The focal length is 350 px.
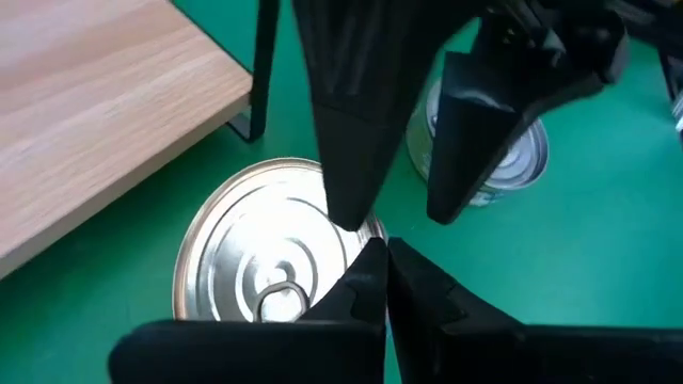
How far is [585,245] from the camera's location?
24.5 cm

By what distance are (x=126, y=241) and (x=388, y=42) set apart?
0.503 feet

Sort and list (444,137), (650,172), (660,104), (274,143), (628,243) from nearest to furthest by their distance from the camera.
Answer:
1. (444,137)
2. (274,143)
3. (628,243)
4. (650,172)
5. (660,104)

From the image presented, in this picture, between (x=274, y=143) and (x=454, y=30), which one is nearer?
(x=454, y=30)

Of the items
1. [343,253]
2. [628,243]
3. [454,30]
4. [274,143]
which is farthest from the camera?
[628,243]

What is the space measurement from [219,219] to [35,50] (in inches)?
4.08

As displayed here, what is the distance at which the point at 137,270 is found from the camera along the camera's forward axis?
0.16m

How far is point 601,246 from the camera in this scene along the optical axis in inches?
9.80

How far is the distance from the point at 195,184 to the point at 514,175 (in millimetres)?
182

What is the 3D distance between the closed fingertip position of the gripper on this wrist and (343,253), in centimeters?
1.9

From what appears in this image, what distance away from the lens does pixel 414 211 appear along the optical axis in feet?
0.70

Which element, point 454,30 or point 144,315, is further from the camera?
point 144,315

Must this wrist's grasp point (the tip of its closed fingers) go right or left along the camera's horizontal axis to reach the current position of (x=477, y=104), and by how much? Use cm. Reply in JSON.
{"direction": "right", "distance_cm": 4.4}

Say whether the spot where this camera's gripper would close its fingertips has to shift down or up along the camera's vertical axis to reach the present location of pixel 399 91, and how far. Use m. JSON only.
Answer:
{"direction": "up", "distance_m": 0.043}

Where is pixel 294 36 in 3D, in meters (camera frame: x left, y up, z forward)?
(0.035, 0.111, 0.240)

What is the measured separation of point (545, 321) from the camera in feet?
0.69

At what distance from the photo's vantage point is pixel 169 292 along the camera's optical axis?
16.0cm

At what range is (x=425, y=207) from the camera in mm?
218

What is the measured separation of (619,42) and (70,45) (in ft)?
0.71

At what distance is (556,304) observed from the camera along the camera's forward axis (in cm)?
21.9

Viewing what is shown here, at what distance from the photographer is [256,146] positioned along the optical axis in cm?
20.1

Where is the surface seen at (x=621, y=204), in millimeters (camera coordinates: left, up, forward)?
(-220, -7, 271)

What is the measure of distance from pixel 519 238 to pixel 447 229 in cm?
5.5

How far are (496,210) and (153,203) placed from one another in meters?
0.21

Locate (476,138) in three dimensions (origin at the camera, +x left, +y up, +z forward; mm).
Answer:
(-54, 24, 141)

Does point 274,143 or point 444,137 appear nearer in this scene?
point 444,137

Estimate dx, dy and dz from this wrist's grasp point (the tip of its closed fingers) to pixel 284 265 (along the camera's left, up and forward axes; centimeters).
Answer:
(3.2, -0.6, 1.6)
